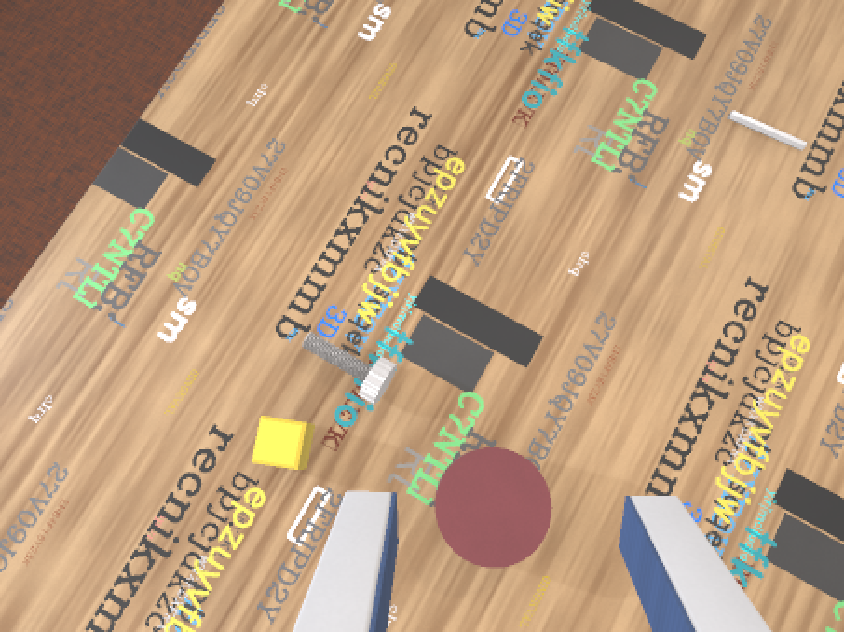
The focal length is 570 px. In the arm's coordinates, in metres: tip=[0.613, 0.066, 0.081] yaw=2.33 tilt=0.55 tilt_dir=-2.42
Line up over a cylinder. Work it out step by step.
Cylinder: pixel (492, 508)
Where the gripper would land: (475, 490)
Gap right in the picture ≈ 0.007 m
Gap up in the picture ≈ -0.006 m
Picture right, in the arm's axes = (cos(yaw), sin(yaw)) = (cos(2.33), sin(2.33)) = (-0.688, 0.725)
Picture up, in the arm's axes = (-sin(yaw), cos(yaw)) = (-0.725, -0.688)
Move = gap right × picture right + gap up × picture up = 0.007 × (-0.688, 0.725) + (-0.006) × (-0.725, -0.688) = (0.000, 0.009) m
Goal = tip + move = (0.613, 0.066) + (0.000, 0.009) = (0.613, 0.075) m
Length of the move = √(0.000² + 0.009²) = 0.009 m
Lined up before the move (within 0.02 m)? 0.009 < 0.02, so yes
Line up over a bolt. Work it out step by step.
Bolt: pixel (356, 368)
Where the gripper would land: (475, 490)
Gap right in the picture ≈ -0.048 m
Gap up in the picture ≈ 0.048 m
Picture right, in the arm's axes = (cos(yaw), sin(yaw)) = (cos(2.33), sin(2.33)) = (-0.688, 0.725)
Picture up, in the arm's axes = (-sin(yaw), cos(yaw)) = (-0.725, -0.688)
Move = gap right × picture right + gap up × picture up = -0.048 × (-0.688, 0.725) + 0.048 × (-0.725, -0.688) = (-0.002, -0.068) m
Goal = tip + move = (0.613, 0.066) + (-0.002, -0.068) = (0.611, -0.002) m
Length of the move = √((-0.002)² + (-0.068)²) = 0.068 m
Lined up before the move (within 0.02 m)? 0.068 ≥ 0.02, so no
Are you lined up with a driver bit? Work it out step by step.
Driver bit: pixel (768, 131)
Where the gripper would land: (475, 490)
Gap right in the picture ≈ 0.139 m
Gap up in the picture ≈ 0.163 m
Picture right, in the arm's axes = (cos(yaw), sin(yaw)) = (cos(2.33), sin(2.33)) = (-0.688, 0.725)
Picture up, in the arm's axes = (-sin(yaw), cos(yaw)) = (-0.725, -0.688)
Move = gap right × picture right + gap up × picture up = 0.139 × (-0.688, 0.725) + 0.163 × (-0.725, -0.688) = (-0.214, -0.011) m
Goal = tip + move = (0.613, 0.066) + (-0.214, -0.011) = (0.399, 0.055) m
Length of the move = √((-0.214)² + (-0.011)²) = 0.214 m
Lined up (within 0.02 m)? 0.214 ≥ 0.02, so no
